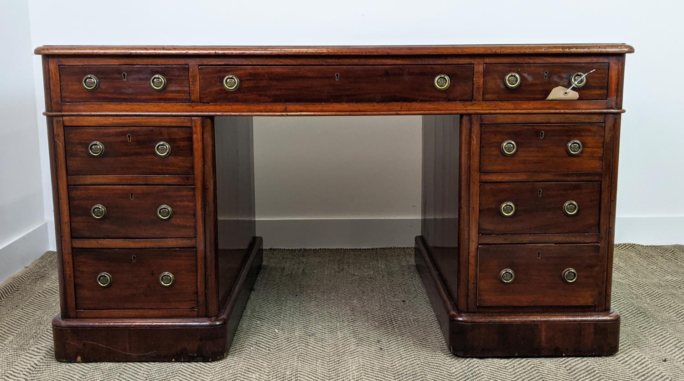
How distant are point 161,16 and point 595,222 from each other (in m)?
1.89

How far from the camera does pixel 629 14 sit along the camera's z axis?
2.66 m

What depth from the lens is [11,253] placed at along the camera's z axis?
7.97 feet

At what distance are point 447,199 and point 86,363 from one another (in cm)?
116

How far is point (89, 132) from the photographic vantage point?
167 cm

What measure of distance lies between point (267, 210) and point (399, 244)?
0.62m

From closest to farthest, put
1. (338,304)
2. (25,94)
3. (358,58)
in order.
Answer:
(358,58) < (338,304) < (25,94)

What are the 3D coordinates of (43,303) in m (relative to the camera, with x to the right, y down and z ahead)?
(-1.05, 0.40, 2.20)

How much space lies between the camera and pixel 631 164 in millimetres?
2805

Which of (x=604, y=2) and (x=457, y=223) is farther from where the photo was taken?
(x=604, y=2)

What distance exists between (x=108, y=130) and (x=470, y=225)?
1.01m

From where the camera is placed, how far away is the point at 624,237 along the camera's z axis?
9.39ft

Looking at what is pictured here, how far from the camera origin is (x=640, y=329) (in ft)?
6.43

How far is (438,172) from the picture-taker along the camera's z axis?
6.77 ft

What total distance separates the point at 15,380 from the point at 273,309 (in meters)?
0.81

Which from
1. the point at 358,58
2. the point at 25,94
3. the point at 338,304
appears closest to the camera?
the point at 358,58

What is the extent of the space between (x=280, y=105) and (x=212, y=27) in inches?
44.0

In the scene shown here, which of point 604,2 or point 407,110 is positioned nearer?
point 407,110

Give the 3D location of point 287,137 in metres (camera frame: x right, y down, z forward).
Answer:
(-0.24, -0.23, 2.76)

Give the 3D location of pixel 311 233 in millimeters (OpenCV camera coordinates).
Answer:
(-137, 194, 2824)

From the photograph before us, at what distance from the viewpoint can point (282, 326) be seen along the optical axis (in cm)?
200

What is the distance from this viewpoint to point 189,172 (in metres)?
1.70

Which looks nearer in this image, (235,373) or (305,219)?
(235,373)
